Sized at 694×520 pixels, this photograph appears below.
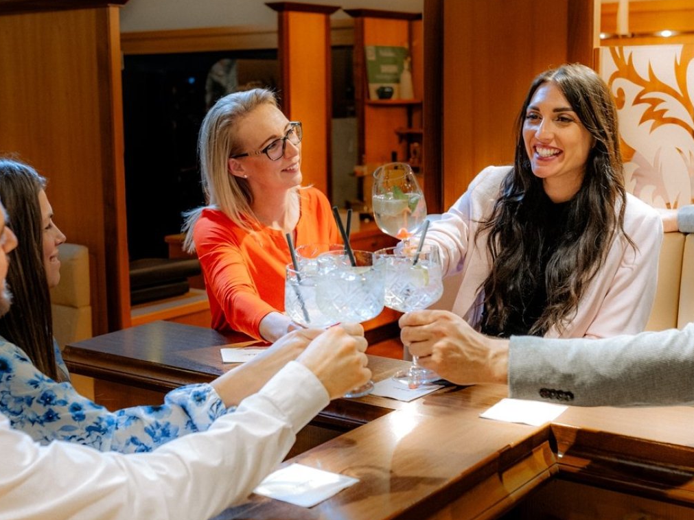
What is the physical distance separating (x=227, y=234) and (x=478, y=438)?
147cm

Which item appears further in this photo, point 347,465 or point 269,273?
point 269,273

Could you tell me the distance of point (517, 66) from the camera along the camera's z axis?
3.73 m

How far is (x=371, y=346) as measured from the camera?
5903 mm

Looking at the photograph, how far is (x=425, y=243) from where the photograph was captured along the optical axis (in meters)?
2.56

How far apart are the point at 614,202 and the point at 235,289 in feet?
3.48

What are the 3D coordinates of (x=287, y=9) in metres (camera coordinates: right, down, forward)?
(-0.46, -1.93, 7.53)

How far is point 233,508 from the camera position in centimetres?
144

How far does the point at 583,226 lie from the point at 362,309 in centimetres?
106

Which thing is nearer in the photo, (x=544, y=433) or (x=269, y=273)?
(x=544, y=433)

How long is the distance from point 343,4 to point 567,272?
331 inches

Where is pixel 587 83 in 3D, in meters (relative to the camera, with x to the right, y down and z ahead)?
(0.65, -0.48, 2.64)

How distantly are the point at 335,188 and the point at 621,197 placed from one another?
7.10 m

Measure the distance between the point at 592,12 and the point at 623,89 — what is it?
32 centimetres

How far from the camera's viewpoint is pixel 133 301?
18.9 feet

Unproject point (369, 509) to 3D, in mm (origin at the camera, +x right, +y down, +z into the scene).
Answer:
(32, 355, 1402)

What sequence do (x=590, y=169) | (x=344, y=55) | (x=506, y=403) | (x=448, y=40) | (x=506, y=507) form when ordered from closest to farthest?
(x=506, y=507) → (x=506, y=403) → (x=590, y=169) → (x=448, y=40) → (x=344, y=55)

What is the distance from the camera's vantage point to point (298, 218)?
3148 millimetres

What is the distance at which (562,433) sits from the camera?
1.75m

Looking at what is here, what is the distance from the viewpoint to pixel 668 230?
10.0ft

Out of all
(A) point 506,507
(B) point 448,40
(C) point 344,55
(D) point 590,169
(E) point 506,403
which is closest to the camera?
(A) point 506,507

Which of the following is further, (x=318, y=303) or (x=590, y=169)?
(x=590, y=169)

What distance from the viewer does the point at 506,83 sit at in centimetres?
376
